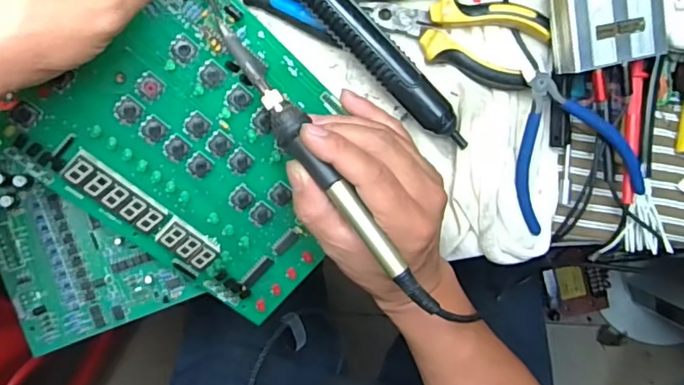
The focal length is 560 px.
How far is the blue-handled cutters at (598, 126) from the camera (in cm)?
37.8
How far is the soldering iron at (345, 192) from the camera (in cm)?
33.0
